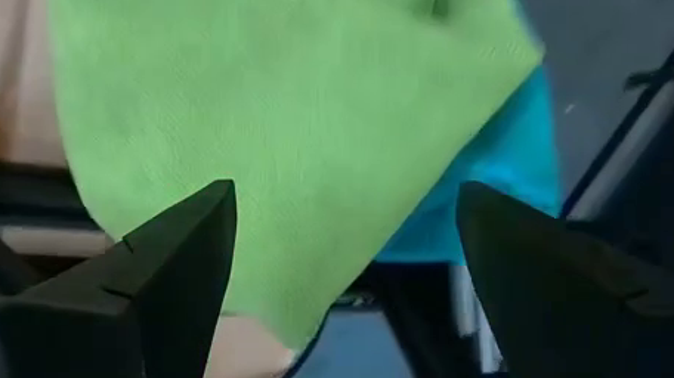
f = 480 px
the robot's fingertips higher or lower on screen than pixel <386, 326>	higher
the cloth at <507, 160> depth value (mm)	193
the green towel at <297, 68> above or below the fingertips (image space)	above
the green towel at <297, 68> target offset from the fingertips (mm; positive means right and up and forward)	[-14, +20, +48]
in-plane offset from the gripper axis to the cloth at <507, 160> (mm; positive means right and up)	[+70, -25]
